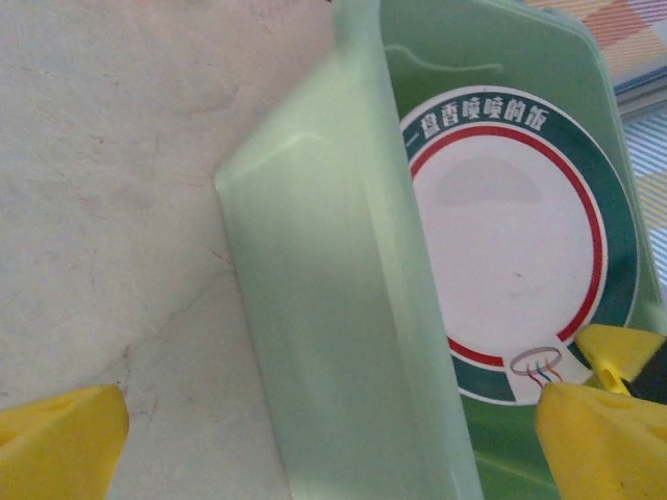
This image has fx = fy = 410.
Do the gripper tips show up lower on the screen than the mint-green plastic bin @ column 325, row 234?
Yes
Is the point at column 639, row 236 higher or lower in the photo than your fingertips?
Higher
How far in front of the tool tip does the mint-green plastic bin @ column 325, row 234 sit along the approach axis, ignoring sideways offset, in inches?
About 4.3 inches
